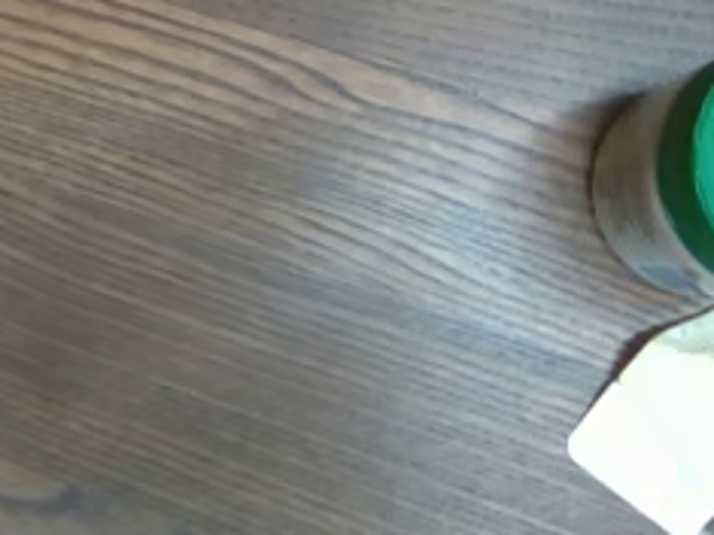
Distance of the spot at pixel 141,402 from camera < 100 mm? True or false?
False
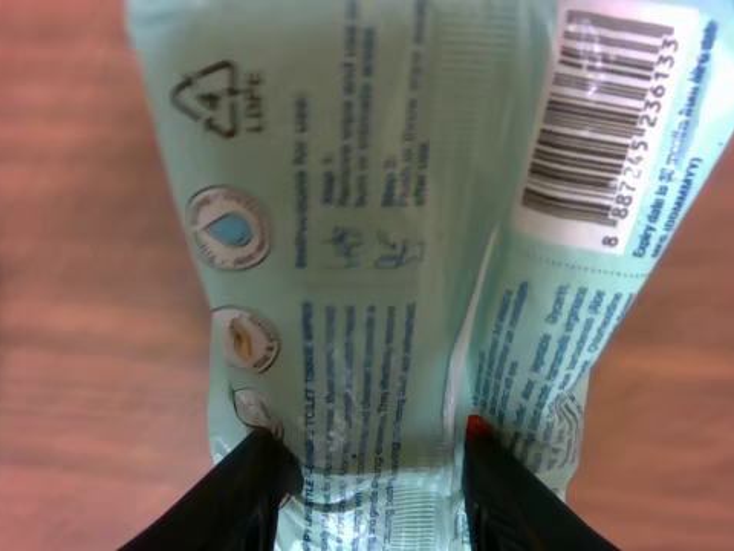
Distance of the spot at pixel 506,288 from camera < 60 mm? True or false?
False
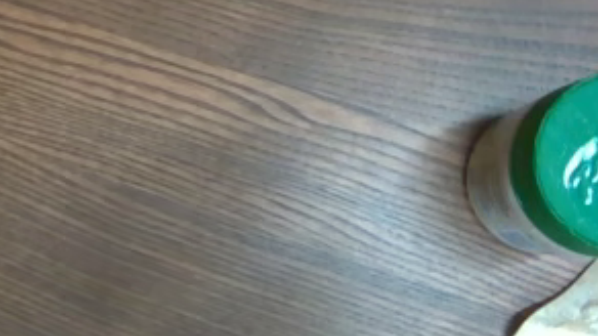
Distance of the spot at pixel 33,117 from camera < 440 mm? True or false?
True
